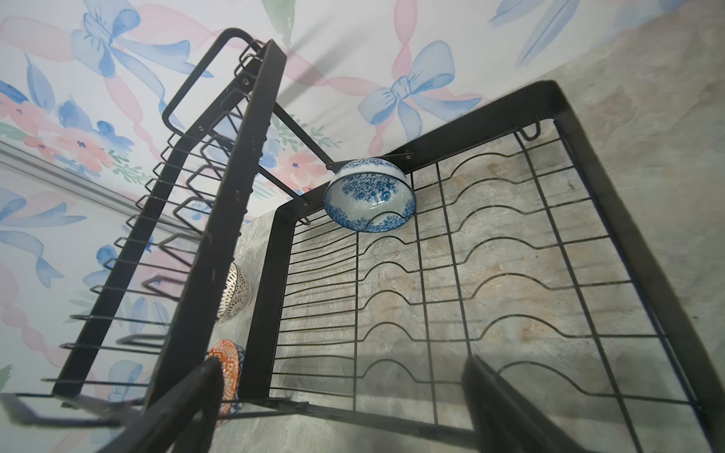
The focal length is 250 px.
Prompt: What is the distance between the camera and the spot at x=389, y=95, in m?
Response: The depth is 0.380m.

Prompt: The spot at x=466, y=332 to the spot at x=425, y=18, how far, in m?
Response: About 0.336m, straight-line.

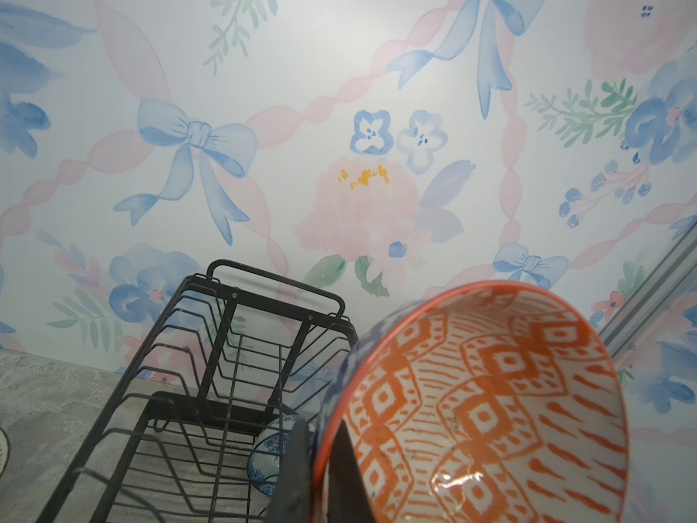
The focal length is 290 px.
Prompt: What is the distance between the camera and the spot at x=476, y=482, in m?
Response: The depth is 0.129m.

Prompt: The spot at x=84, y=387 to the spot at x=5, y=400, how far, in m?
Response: About 0.081m, straight-line.

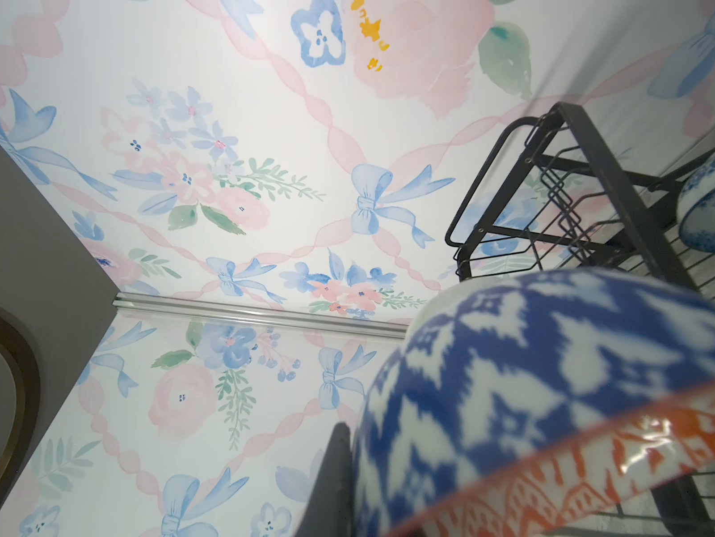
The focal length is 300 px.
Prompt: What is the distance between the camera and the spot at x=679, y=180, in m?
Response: The depth is 0.293m.

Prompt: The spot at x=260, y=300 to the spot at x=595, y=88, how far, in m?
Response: About 0.716m, straight-line.

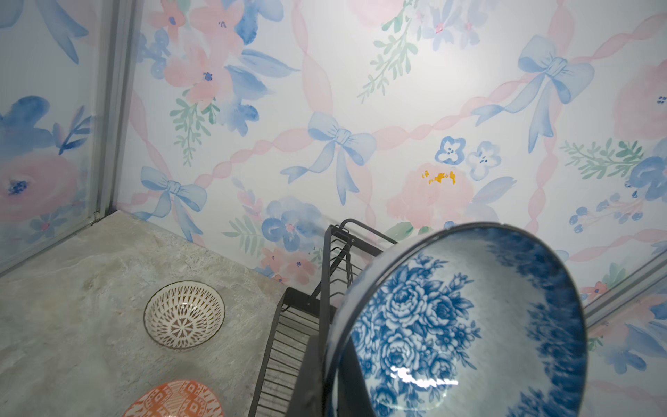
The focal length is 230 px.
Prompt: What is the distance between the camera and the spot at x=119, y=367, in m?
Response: The depth is 0.331m.

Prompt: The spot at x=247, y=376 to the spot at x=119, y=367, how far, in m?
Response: About 0.184m, straight-line.

